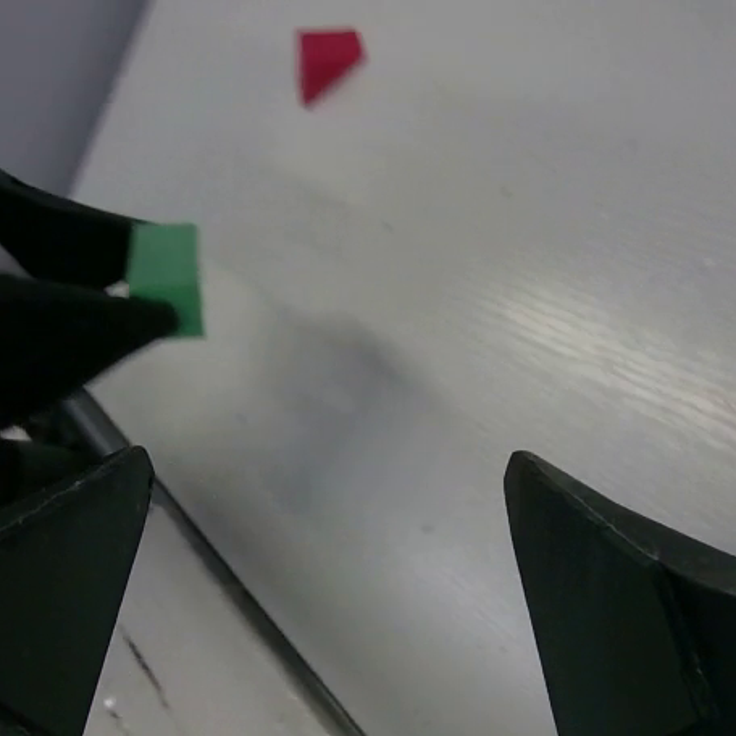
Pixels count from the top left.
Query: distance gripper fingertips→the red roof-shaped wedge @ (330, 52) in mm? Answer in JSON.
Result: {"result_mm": 375}
